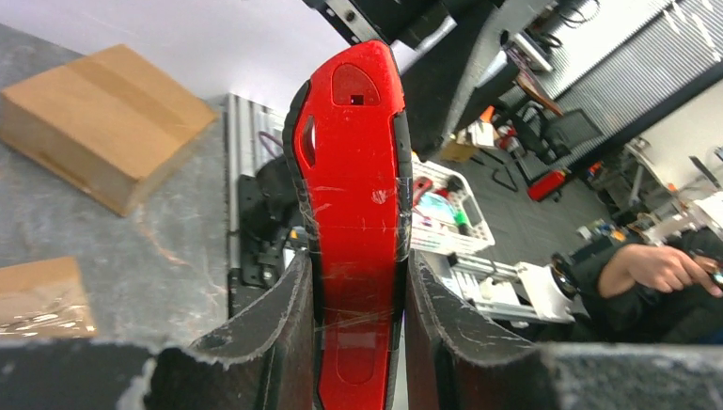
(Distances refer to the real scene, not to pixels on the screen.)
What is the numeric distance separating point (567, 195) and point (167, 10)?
506.7 centimetres

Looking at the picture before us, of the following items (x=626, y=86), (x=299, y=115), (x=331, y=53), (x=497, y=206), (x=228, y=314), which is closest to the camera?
(x=299, y=115)

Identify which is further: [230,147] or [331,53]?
[331,53]

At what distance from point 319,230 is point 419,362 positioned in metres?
0.057

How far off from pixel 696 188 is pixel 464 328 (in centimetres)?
506.3

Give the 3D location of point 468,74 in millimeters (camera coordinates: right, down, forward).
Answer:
(49, -59, 183)

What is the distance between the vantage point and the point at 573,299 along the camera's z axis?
1006 millimetres

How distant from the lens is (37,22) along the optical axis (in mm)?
597

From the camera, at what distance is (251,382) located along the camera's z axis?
0.161 feet

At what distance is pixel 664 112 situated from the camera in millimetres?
3581

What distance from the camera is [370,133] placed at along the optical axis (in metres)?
0.120

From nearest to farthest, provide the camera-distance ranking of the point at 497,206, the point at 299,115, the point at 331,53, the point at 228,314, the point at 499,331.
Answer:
the point at 499,331 < the point at 299,115 < the point at 228,314 < the point at 331,53 < the point at 497,206

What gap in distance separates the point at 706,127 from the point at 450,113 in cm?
499.4

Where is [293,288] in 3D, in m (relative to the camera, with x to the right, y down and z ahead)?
(-0.017, 0.020, 0.101)

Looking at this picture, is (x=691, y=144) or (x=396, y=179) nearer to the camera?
(x=396, y=179)

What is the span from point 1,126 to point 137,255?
20.5cm

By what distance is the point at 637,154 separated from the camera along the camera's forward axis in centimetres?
424.5

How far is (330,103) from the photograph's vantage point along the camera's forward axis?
4.65 inches

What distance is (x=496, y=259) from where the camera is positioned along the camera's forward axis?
9.247 ft

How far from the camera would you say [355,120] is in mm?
119

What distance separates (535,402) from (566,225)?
469.6 centimetres

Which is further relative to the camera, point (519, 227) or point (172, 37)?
point (519, 227)

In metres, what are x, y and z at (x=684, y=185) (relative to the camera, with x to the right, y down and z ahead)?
(3.259, -0.194, 4.014)
